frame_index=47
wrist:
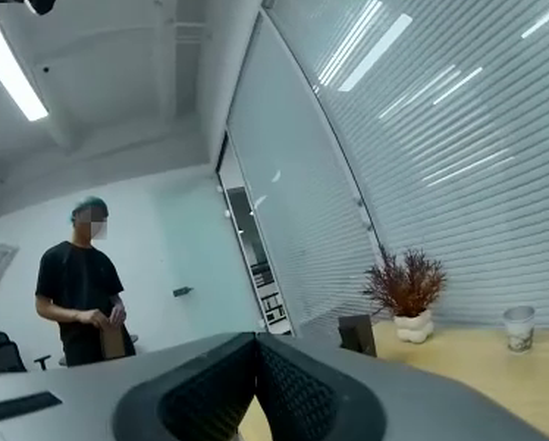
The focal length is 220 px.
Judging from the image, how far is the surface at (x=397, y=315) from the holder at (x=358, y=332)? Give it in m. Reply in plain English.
Straight-line distance, the surface at (x=397, y=315) to the holder at (x=358, y=332): 0.20 metres.
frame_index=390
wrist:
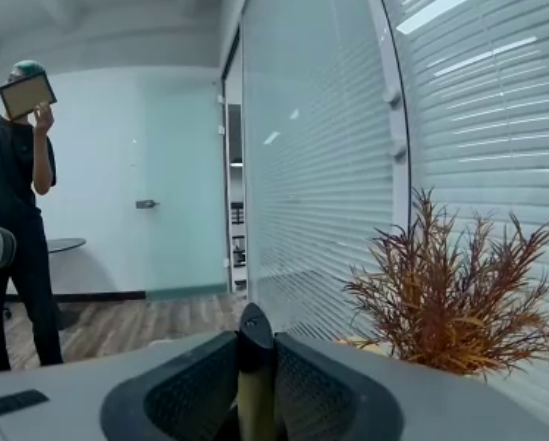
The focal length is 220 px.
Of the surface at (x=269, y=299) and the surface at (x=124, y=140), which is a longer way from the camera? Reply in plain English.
From the camera's viewpoint, the farther of the surface at (x=269, y=299) and the surface at (x=124, y=140) is the surface at (x=124, y=140).
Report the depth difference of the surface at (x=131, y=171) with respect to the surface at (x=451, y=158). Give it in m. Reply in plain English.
Compared with the surface at (x=451, y=158), the surface at (x=131, y=171) is farther from the lens by 1.73 metres.
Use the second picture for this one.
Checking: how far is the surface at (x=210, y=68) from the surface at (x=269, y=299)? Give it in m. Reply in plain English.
The real-world distance between the surface at (x=210, y=68) and the surface at (x=269, y=299) is approximately 2.44 metres.
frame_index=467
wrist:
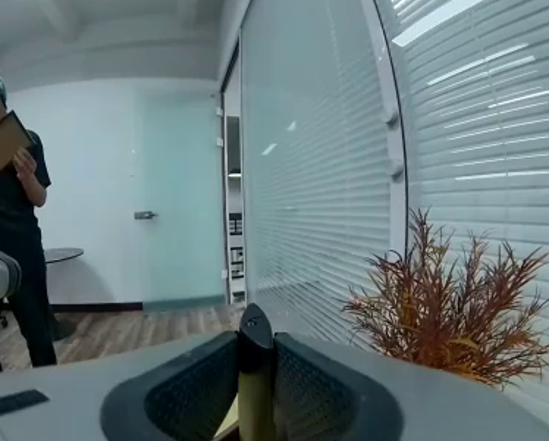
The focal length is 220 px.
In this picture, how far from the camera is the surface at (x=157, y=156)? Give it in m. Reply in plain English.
From the lens, the surface at (x=157, y=156) is about 2.09 metres away.
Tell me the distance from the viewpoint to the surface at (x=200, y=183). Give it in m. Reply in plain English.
The z-distance from the camera to the surface at (x=200, y=183) is 2.25 metres.
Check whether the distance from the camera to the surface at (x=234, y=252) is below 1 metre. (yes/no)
no
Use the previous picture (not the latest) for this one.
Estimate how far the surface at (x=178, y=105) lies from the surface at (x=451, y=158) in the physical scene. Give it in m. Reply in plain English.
The surface at (x=178, y=105) lies at a distance from the surface at (x=451, y=158) of about 2.49 metres.
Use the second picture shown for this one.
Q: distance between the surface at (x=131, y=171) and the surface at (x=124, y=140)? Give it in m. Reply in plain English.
The distance of the surface at (x=131, y=171) from the surface at (x=124, y=140) is about 0.34 metres.
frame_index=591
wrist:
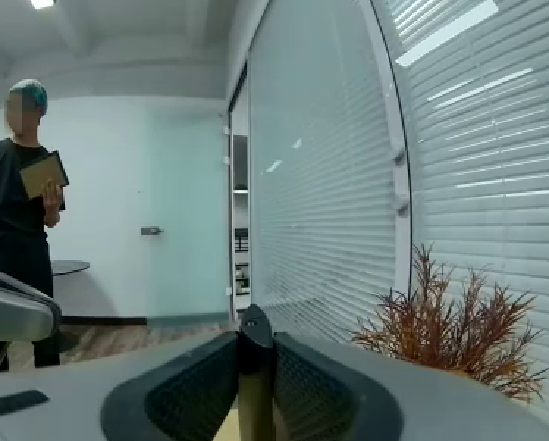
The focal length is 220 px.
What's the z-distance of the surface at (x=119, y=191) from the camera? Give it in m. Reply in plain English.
The z-distance from the camera to the surface at (x=119, y=191) is 2.02 metres.
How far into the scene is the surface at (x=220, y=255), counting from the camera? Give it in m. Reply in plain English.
The z-distance from the camera to the surface at (x=220, y=255) is 2.34 metres.
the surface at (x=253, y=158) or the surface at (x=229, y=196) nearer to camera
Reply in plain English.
Between the surface at (x=253, y=158) and the surface at (x=229, y=196), the one closer to the camera is the surface at (x=253, y=158).
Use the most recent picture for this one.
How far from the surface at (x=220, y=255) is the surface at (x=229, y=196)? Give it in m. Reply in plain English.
Between the surface at (x=229, y=196) and the surface at (x=220, y=255), the distance is 0.65 metres.
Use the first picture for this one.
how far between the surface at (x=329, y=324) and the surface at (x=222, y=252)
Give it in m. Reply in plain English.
The actual distance between the surface at (x=329, y=324) and the surface at (x=222, y=252) is close to 1.76 metres.
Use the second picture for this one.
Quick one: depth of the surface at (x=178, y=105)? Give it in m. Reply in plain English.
Judging by eye, the surface at (x=178, y=105) is 2.08 metres from the camera.
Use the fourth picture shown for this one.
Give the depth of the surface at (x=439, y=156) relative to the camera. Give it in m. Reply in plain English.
Looking through the camera, the surface at (x=439, y=156) is about 0.32 metres away.
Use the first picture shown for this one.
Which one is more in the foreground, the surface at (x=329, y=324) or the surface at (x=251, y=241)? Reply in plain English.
When the surface at (x=329, y=324) and the surface at (x=251, y=241) are compared by distance to the camera, the closer is the surface at (x=329, y=324).
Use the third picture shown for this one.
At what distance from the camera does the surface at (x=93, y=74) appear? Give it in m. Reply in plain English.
The surface at (x=93, y=74) lies at roughly 1.78 metres from the camera.
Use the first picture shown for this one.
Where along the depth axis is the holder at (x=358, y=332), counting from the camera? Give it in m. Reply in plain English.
Along the camera's viewing axis, the holder at (x=358, y=332) is 0.45 metres out.
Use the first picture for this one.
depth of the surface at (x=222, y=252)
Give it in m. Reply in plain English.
The camera is separated from the surface at (x=222, y=252) by 2.66 metres.
